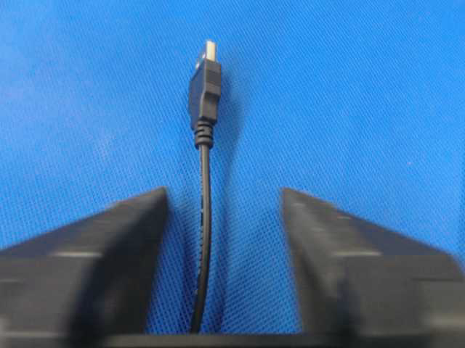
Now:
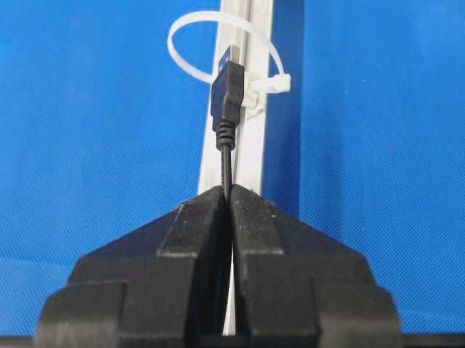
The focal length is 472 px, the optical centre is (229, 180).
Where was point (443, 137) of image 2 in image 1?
out of view
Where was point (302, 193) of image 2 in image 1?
out of view
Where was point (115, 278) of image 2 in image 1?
on the gripper
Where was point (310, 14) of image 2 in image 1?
out of view
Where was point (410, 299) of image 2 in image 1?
out of view
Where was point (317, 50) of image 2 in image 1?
out of view
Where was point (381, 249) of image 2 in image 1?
out of view
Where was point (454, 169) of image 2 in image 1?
out of view
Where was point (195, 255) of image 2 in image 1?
on the gripper
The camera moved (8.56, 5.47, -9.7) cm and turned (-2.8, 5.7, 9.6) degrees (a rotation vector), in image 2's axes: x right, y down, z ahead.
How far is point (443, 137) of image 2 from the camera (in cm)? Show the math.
Same point in image 1: out of view, so can't triangulate
Depth by eye ≈ 26.4 cm
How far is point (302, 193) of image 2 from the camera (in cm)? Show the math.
Same point in image 1: out of view, so can't triangulate
Depth by eye ≈ 24.4 cm
